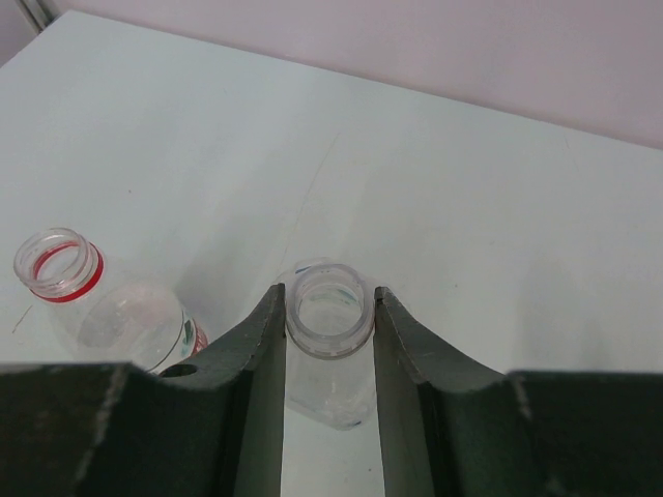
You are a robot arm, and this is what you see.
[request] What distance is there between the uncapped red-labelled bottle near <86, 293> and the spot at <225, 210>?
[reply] 214 mm
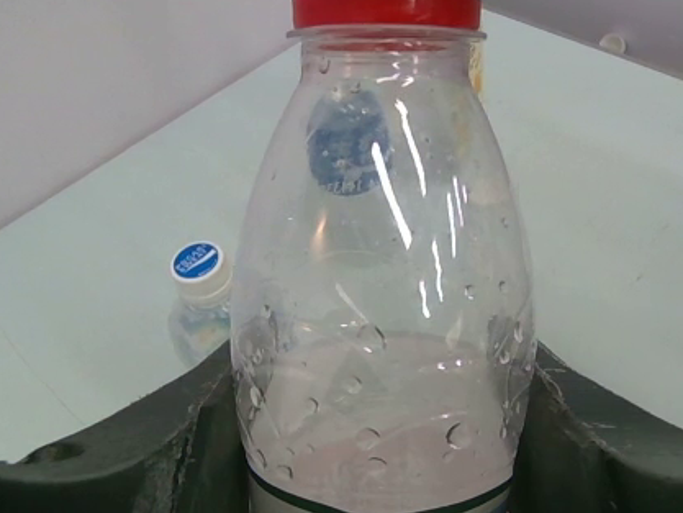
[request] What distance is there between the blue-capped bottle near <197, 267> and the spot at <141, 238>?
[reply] 335 mm
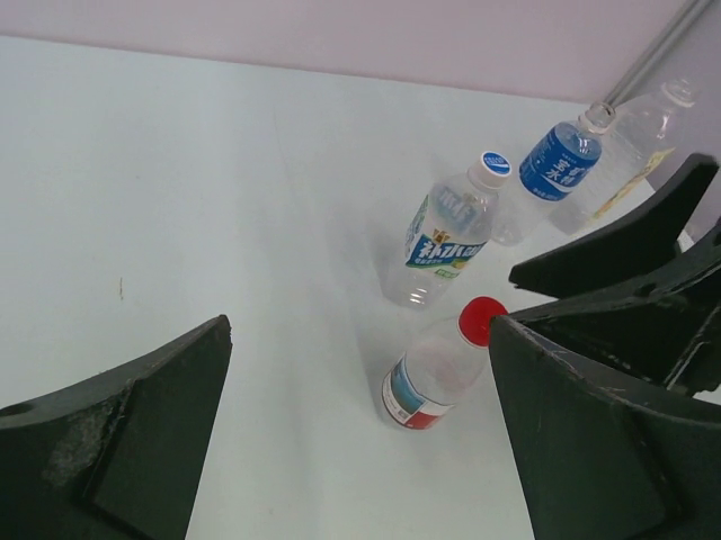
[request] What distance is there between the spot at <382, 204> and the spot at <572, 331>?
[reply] 385 mm
